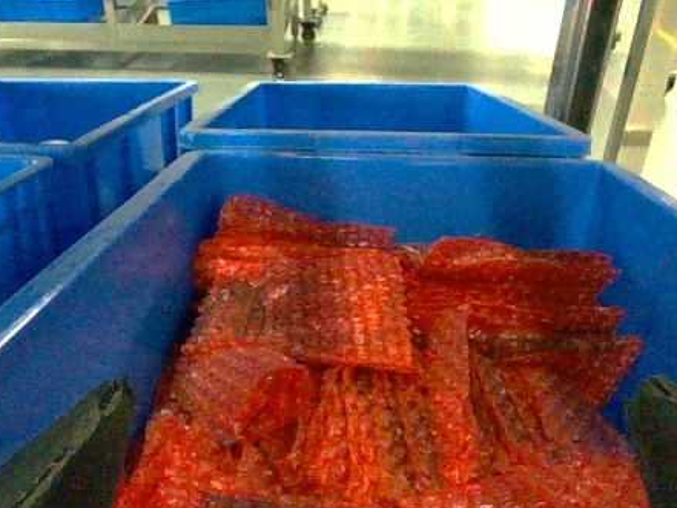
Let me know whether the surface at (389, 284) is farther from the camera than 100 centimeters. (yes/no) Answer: no
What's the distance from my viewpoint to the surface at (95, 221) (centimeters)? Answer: 56.0
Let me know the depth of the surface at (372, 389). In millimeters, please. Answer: 341
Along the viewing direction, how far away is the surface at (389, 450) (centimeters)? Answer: 29.9
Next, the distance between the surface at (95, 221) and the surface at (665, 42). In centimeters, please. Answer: 65.8
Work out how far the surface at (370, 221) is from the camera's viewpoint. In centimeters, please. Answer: 52.3
